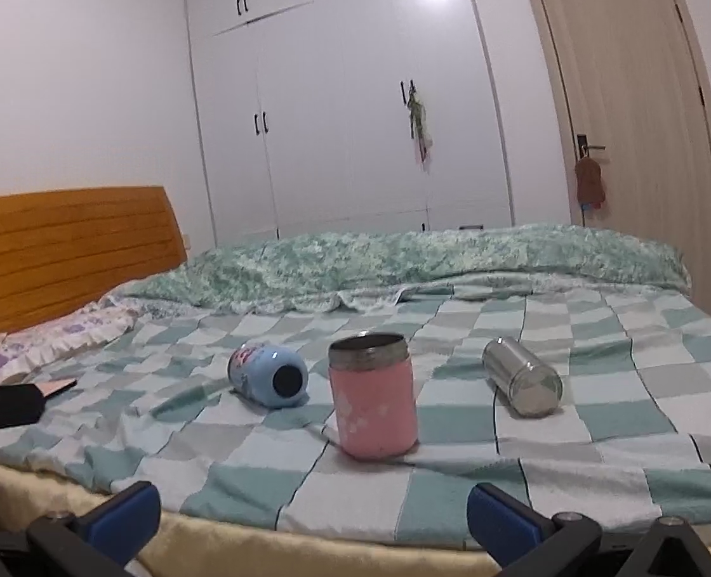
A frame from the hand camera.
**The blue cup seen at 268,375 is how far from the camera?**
It's about 60.0 cm away.

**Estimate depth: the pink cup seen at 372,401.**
The camera is 43.0 cm from the pink cup seen at 372,401.

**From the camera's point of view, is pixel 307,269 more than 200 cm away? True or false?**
false

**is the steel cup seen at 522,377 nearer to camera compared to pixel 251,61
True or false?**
true

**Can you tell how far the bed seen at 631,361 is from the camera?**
58.9 cm or so.

